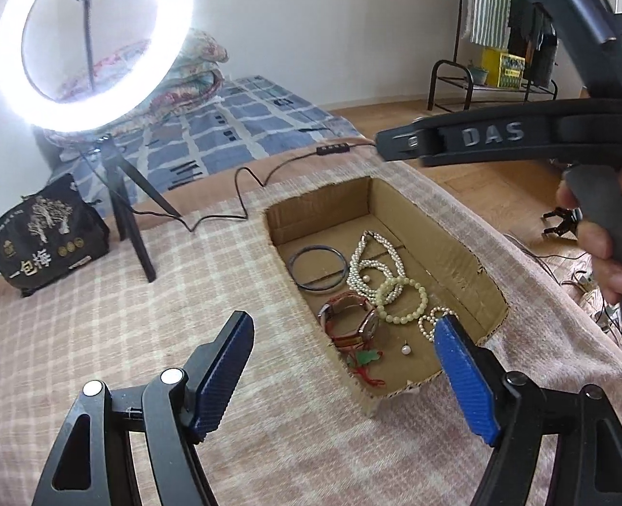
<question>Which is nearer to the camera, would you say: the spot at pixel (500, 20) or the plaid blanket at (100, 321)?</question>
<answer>the plaid blanket at (100, 321)</answer>
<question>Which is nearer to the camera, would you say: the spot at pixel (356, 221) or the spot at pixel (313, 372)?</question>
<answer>the spot at pixel (313, 372)</answer>
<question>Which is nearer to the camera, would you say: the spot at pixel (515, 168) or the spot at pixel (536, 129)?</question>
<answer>the spot at pixel (536, 129)</answer>
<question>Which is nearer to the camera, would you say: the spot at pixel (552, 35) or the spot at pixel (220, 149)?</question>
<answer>the spot at pixel (220, 149)</answer>
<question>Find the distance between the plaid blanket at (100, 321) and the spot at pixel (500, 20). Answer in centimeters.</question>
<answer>around 236.4 cm</answer>
